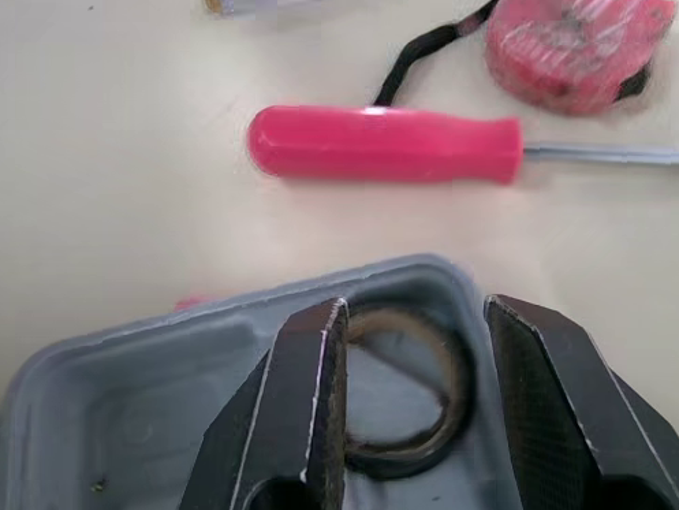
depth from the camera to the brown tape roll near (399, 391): 0.127 m
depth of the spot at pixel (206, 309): 0.133 m
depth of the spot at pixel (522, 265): 0.151 m
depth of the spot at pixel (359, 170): 0.161 m
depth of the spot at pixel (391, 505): 0.116 m
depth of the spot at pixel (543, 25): 0.174 m
